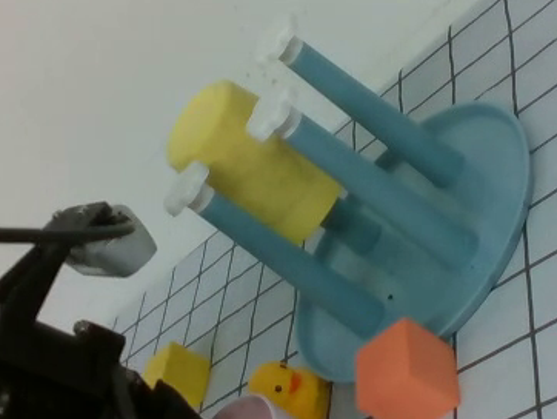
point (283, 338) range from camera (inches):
23.1
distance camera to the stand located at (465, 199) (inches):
19.9
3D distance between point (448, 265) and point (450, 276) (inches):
0.3
